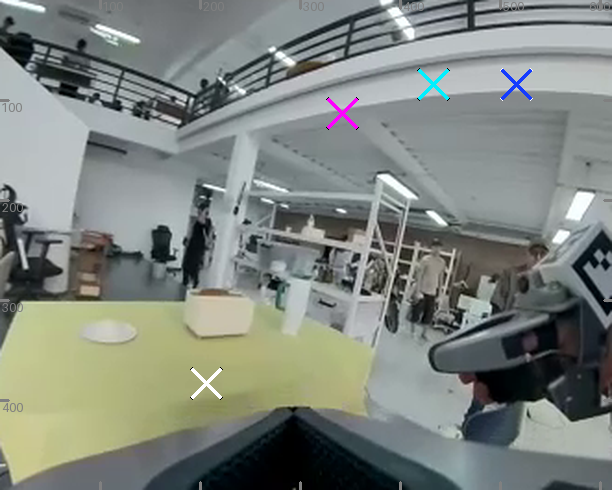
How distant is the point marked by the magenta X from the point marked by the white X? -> 2.63 meters.
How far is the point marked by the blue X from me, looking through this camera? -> 1.51 meters.
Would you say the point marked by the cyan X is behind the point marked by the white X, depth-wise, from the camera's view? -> Yep.
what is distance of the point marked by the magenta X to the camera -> 2.59 meters.
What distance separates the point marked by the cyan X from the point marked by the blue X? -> 0.61 meters.
